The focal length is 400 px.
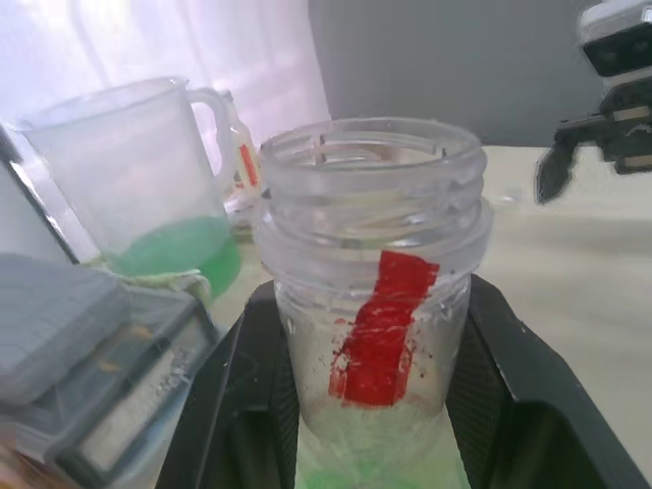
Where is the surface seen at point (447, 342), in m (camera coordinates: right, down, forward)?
(0.020, 0.016, 0.065)

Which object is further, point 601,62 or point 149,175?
point 149,175

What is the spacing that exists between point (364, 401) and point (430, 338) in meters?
0.01

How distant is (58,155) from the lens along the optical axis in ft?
1.28

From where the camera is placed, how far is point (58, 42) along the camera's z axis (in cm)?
65.2

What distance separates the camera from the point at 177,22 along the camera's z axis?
843mm

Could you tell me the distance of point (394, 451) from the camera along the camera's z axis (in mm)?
71

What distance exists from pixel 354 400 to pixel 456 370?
20 mm

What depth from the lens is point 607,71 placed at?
24.8 cm

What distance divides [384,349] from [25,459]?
1.060 ft

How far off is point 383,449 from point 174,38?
97.1 centimetres

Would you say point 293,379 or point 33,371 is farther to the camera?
point 33,371

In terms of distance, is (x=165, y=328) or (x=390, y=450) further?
(x=165, y=328)

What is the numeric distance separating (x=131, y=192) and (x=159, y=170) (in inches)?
1.43

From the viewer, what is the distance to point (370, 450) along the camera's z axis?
0.07 m

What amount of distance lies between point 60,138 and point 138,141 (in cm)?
6.8

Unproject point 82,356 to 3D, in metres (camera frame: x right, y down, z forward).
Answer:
(-0.198, 0.090, 0.324)

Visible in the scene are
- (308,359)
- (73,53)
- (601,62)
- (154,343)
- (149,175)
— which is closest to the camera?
(308,359)

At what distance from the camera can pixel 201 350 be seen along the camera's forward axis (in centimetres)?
38.2

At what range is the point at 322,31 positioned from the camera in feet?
2.89

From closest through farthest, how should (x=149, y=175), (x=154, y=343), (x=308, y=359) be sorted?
(x=308, y=359) < (x=154, y=343) < (x=149, y=175)

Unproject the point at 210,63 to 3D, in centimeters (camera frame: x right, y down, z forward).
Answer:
(-27.4, -43.2, 94.9)

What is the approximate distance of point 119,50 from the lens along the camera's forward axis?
742 mm
